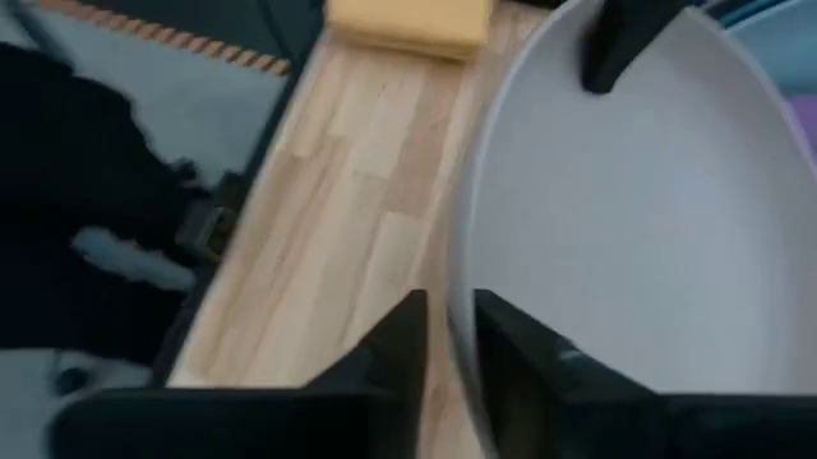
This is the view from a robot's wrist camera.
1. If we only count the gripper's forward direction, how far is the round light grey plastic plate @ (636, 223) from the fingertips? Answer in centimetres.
5.2 centimetres
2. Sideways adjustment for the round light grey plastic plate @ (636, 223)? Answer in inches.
3.0 inches to the right
